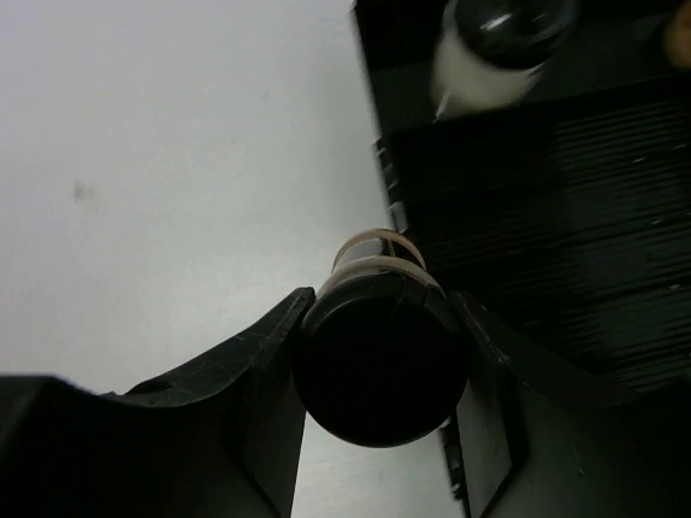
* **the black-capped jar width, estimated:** 4 cm
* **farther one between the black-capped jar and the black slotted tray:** The black slotted tray
